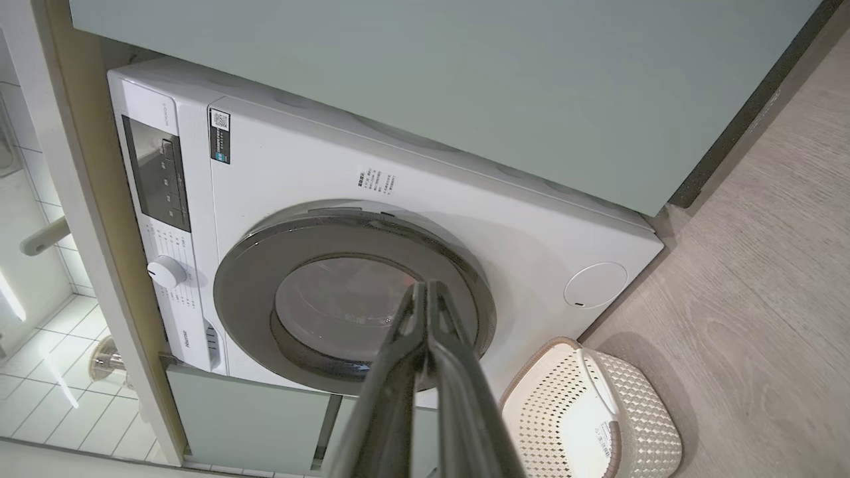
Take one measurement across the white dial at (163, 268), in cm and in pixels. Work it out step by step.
Physical size ≈ 5.4 cm
Endpoints: (156, 258), (176, 285)
Size in pixels = √((176 - 156)² + (285 - 258)²) = 34 px
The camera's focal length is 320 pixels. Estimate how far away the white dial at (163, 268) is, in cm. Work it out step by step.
Distance from the camera = focal length · physical size / size in pixels = 320 · 5.4 / 34 = 50.8 cm
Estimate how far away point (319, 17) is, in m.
0.33
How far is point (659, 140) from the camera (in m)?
0.42
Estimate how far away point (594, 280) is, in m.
0.56
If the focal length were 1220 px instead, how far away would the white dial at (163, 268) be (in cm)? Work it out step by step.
Distance from the camera = focal length · physical size / size in pixels = 1220 · 5.4 / 34 = 193.8 cm
